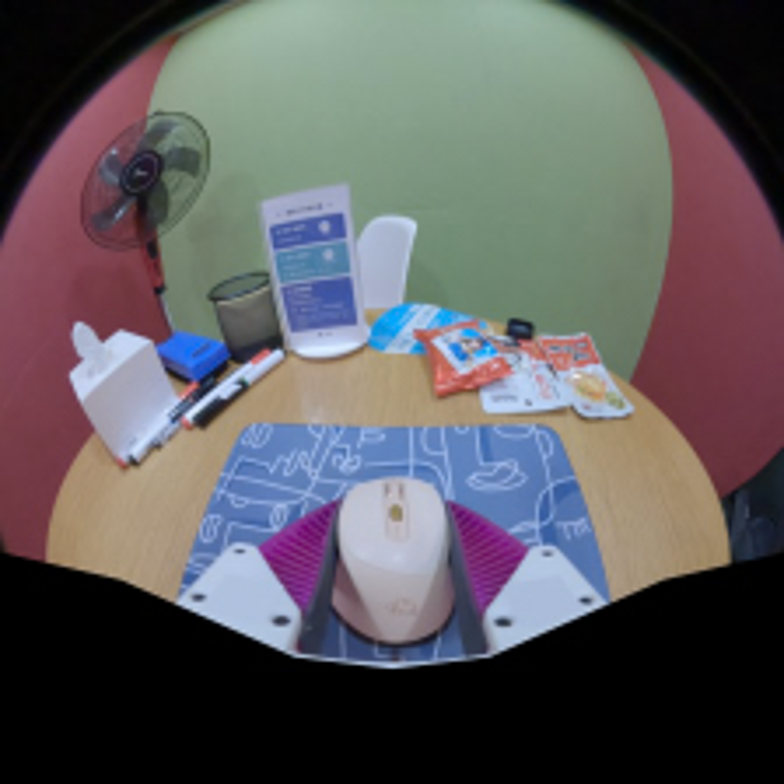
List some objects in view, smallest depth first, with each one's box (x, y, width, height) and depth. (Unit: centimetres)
- blue patterned mouse pad: [182, 424, 427, 241], 22.3 cm
- white sign stand: [259, 186, 112, 174], 30.9 cm
- blue whiteboard eraser: [158, 332, 73, 50], 31.8 cm
- orange snack packet: [413, 318, 98, 78], 31.8 cm
- black mesh pen holder: [206, 273, 78, 91], 33.6 cm
- small black object: [508, 318, 28, 22], 38.9 cm
- blue plastic packet: [368, 304, 104, 50], 40.8 cm
- white chair: [357, 214, 59, 94], 75.0 cm

